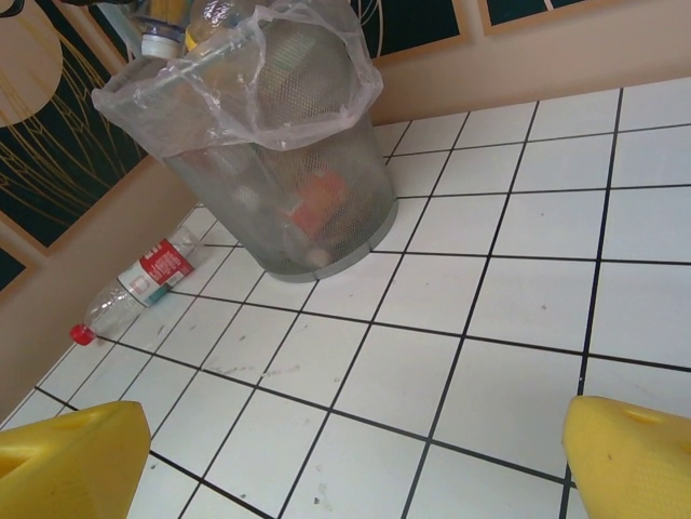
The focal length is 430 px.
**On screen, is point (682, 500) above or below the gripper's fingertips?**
Below

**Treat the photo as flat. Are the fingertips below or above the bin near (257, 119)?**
Below

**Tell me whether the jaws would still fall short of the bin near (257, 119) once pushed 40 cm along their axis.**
No

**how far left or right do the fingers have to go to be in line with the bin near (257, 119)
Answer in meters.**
Left by 0.076 m

